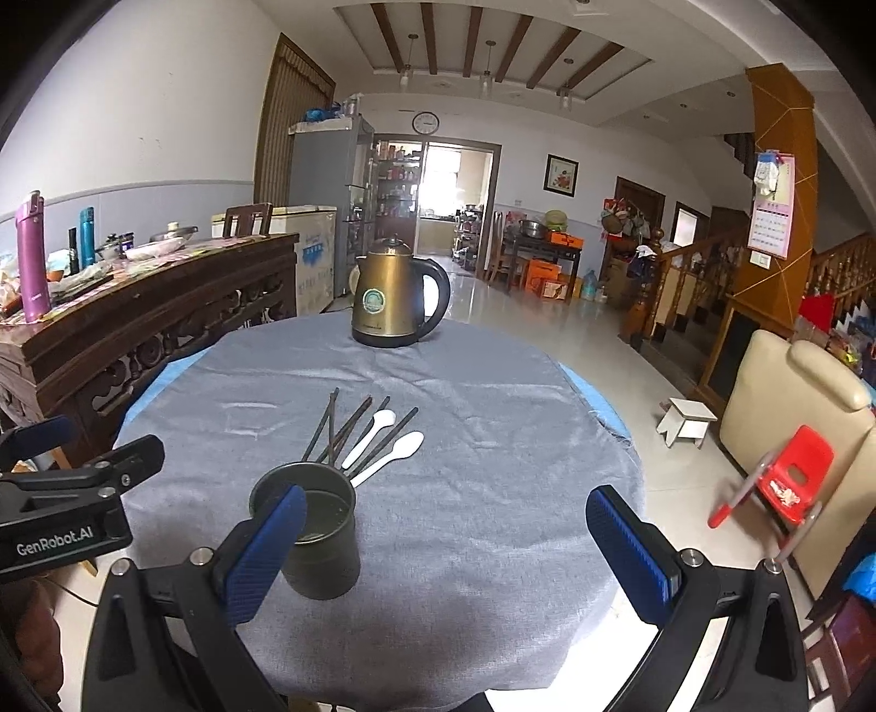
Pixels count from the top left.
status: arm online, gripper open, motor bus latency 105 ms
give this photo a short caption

gripper over a cloth-covered round table

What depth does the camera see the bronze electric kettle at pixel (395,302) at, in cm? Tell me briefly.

Around 66.5 cm.

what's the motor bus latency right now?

105 ms

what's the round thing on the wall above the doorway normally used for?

telling the time

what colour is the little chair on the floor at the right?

red

